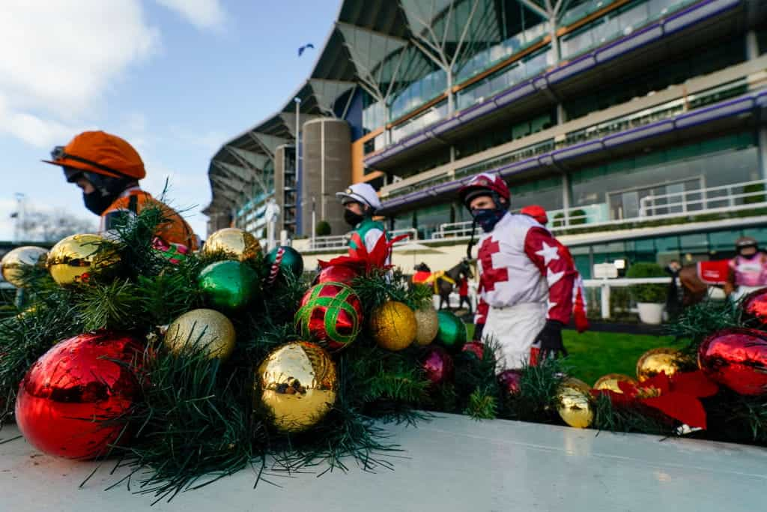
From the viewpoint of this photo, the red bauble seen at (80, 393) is 48.6 cm away.
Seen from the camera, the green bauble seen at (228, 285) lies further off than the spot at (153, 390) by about 15.0 cm.
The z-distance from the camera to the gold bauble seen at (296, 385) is 52.6 cm.
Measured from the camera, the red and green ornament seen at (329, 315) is 59.6 cm away.
